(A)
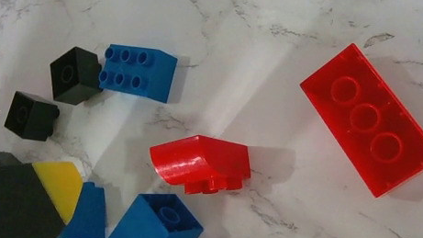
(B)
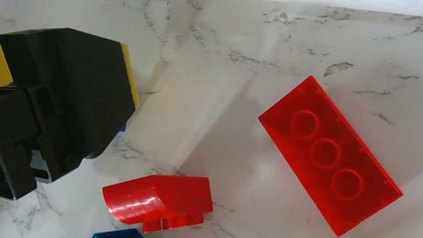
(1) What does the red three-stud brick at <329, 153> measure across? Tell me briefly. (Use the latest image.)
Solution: Just about 1.2 inches.
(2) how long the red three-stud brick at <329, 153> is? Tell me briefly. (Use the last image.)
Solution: around 2.5 inches
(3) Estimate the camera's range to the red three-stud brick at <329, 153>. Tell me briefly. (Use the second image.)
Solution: The depth is 6.2 inches.
